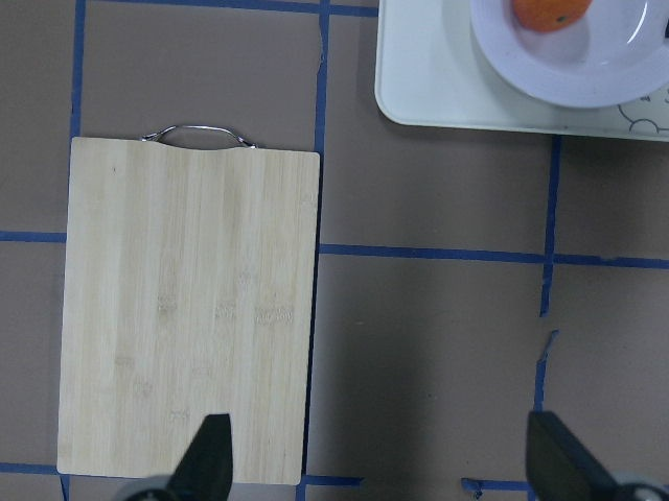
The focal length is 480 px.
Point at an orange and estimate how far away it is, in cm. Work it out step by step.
Position in the image: (541, 16)
Opposite edges: (516, 16), (582, 16)
Apparent span = 582 - 516 = 66 px
Real span ≈ 6.2 cm
Distance from the camera = focal length · real span / apparent span = 480 · 6.2 / 66 = 45.1 cm
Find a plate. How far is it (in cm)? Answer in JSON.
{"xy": [607, 60], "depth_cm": 48.7}
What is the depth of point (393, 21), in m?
0.48
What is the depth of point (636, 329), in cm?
49.6
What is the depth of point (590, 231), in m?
0.49
